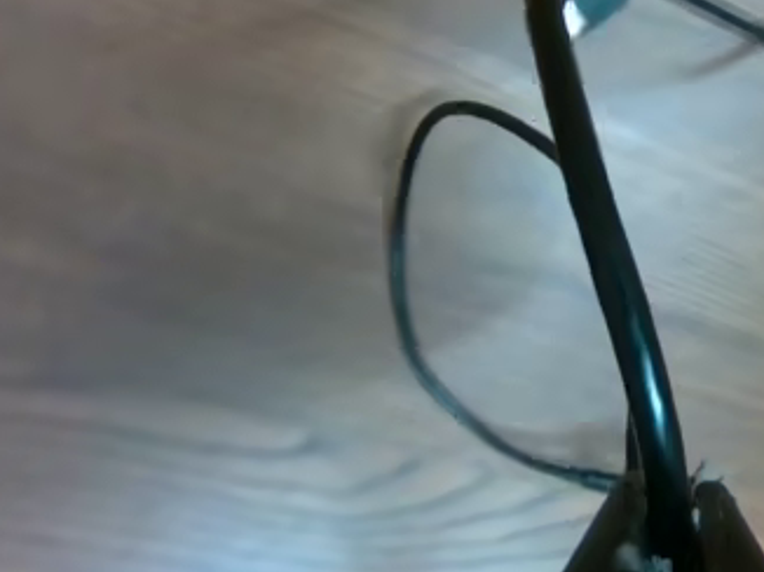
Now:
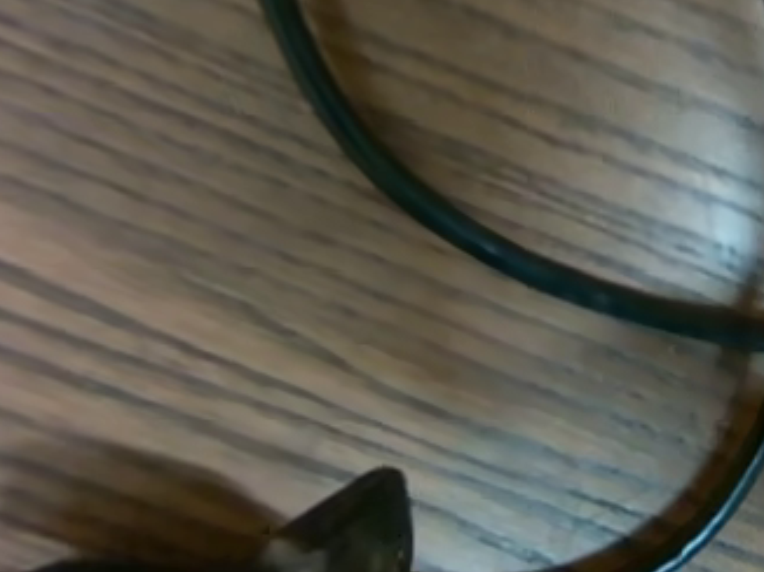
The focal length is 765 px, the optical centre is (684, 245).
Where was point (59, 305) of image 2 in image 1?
out of view
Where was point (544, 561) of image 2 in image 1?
out of view
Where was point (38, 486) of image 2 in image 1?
out of view
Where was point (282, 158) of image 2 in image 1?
out of view
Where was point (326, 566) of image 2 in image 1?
on the gripper
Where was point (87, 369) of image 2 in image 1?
out of view
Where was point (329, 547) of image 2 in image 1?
on the gripper
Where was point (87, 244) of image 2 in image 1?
out of view
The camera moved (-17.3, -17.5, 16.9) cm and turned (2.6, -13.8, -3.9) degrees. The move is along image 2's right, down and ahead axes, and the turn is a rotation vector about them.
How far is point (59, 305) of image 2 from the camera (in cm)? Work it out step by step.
Same point in image 1: out of view, so can't triangulate
Depth ≈ 11.4 cm
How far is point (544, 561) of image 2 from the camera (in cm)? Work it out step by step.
Same point in image 1: out of view, so can't triangulate
Depth ≈ 12.3 cm
